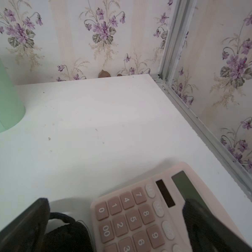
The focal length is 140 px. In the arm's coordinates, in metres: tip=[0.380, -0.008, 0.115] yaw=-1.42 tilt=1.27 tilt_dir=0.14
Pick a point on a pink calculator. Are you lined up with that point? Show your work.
Pink calculator: pixel (139, 213)
Where the gripper would land, going straight down: (112, 237)
Error right in the image ≈ 0.034 m
Error up in the image ≈ 0.022 m
Image right, in the arm's axes = (cos(yaw), sin(yaw)) = (cos(-1.42), sin(-1.42)) = (0.150, -0.989)
Image up, in the arm's axes = (-sin(yaw), cos(yaw)) = (0.989, 0.150)
Move = error right × image right + error up × image up = 0.034 × (0.150, -0.989) + 0.022 × (0.989, 0.150) = (0.027, -0.030) m
Target = tip + move = (0.380, -0.008) + (0.027, -0.030) = (0.407, -0.038) m
Length of the move = √(0.027² + (-0.030)²) = 0.040 m
Lined up (within 0.02 m)? 0.040 ≥ 0.02, so no
